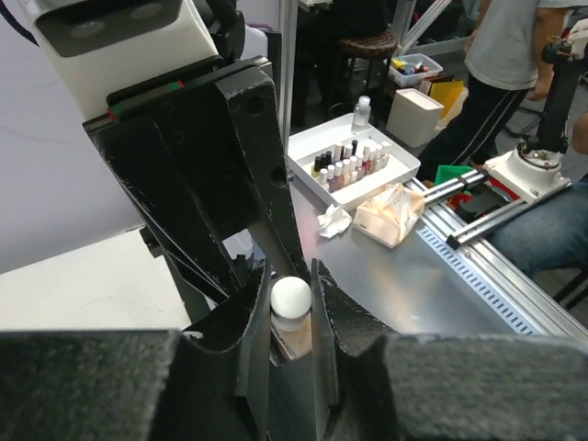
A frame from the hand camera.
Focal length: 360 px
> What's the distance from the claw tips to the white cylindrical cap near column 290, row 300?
Approximately 0.7 in.
